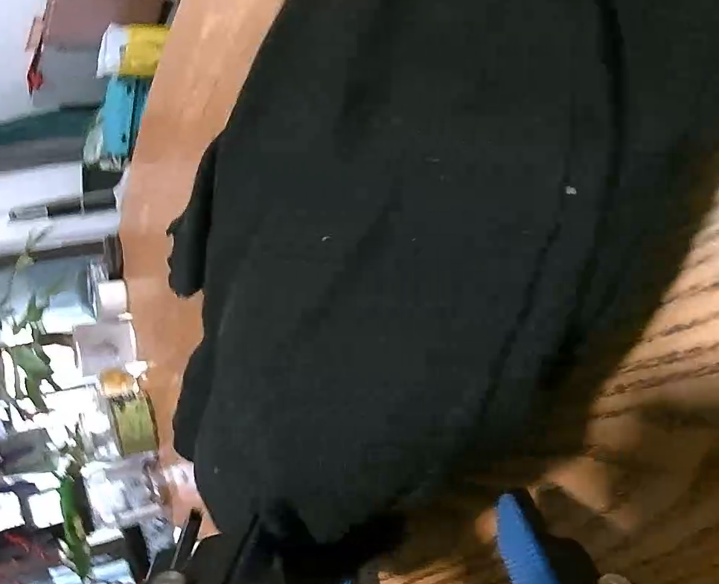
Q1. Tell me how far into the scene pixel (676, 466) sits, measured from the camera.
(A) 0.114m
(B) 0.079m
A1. A

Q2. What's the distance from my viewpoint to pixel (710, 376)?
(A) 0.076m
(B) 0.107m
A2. B

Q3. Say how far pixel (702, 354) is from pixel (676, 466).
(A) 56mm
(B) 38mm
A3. B

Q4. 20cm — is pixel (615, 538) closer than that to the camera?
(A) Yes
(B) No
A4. A

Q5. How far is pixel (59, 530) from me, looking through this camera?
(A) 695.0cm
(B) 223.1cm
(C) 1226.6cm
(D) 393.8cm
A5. B

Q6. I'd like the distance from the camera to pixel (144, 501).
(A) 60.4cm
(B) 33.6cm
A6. A

